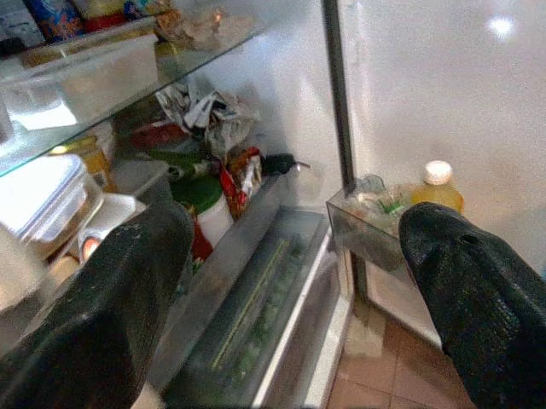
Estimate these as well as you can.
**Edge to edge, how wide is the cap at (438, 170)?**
Around 30 mm.

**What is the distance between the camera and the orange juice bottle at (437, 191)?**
Around 412 mm.

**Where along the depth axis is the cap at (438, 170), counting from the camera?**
Around 406 mm.

